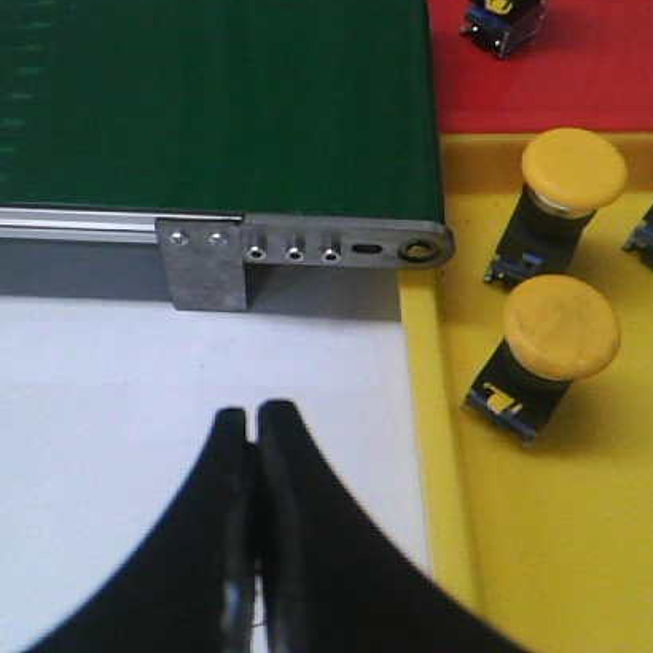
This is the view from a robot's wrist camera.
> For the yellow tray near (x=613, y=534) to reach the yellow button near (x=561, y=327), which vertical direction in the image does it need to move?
up
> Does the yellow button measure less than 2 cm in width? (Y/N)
N
